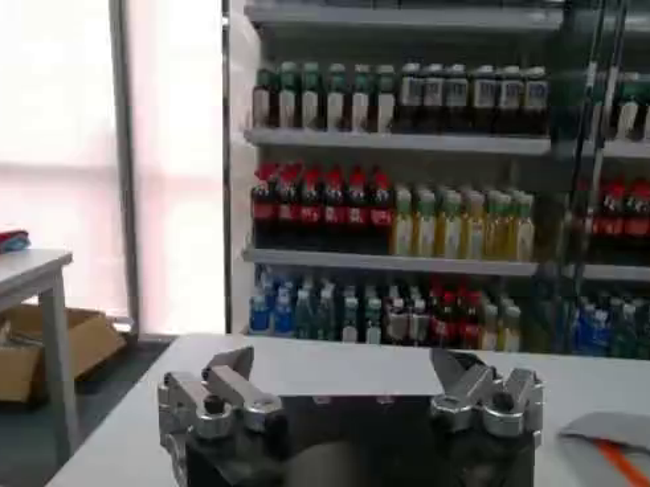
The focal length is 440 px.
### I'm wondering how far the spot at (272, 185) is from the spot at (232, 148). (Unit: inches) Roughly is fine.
approx. 7 inches

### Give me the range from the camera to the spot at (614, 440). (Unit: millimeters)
approx. 416 millimeters

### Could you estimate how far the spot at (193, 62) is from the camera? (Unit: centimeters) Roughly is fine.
approx. 183 centimeters

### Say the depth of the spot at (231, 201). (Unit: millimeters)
approx. 1241 millimeters

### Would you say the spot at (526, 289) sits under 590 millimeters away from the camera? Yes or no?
no

